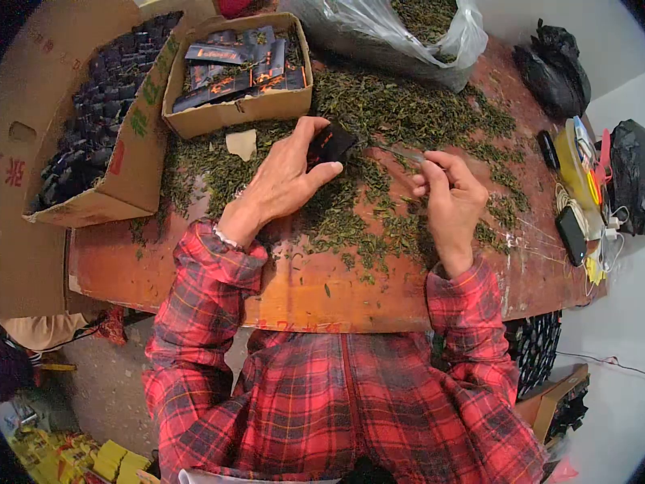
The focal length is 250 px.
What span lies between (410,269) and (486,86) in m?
0.489

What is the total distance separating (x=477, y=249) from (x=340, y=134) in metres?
0.299

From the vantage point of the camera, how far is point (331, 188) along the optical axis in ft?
1.091

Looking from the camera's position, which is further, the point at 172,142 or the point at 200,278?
the point at 172,142

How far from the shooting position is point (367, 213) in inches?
13.81

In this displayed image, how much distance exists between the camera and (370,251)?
34.6 cm

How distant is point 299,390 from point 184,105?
0.414m

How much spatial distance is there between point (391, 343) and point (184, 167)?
0.419m

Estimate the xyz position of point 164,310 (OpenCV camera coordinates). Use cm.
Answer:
(-19.7, 8.3, 25.2)

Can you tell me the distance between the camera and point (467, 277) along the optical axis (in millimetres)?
262

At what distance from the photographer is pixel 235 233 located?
0.842 feet

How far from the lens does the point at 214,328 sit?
0.268 m

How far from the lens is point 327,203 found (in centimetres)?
33.6

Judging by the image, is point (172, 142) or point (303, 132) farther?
point (172, 142)

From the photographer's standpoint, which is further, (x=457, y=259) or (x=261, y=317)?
(x=261, y=317)

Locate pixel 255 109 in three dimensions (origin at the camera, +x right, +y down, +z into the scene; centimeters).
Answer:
(-9.4, -18.4, 30.0)

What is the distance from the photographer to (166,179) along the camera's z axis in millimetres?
313

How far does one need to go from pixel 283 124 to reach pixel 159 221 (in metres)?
0.235

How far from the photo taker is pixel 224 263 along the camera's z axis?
9.80 inches

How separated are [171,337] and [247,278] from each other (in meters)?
0.122

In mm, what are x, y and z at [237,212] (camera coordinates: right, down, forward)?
(-94, -32, 260)
